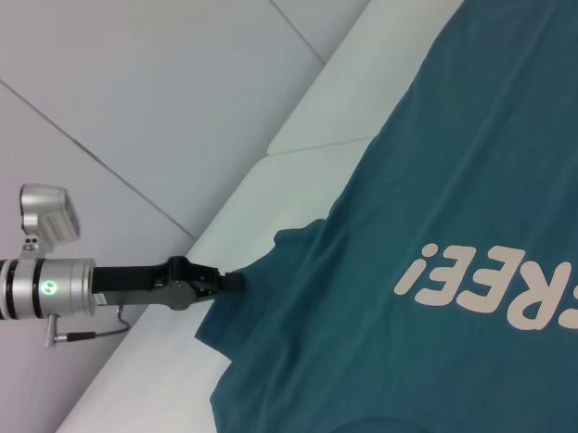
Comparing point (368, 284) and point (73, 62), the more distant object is point (73, 62).
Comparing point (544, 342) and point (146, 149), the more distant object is point (146, 149).
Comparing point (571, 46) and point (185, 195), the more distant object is point (185, 195).
